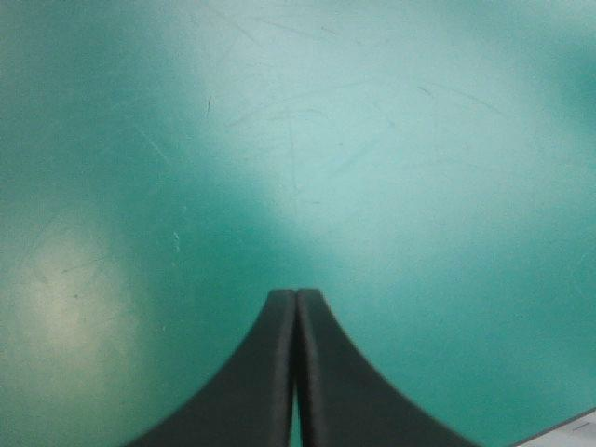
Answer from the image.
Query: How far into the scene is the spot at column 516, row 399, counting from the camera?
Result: 23.7 cm
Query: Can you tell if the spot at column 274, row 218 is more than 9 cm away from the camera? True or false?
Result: True
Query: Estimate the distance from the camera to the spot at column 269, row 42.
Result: 22.8 cm
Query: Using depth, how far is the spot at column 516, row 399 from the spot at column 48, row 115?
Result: 26.9 cm
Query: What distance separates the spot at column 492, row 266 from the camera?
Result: 23.8 cm
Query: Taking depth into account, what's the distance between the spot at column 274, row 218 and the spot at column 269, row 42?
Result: 8.7 cm
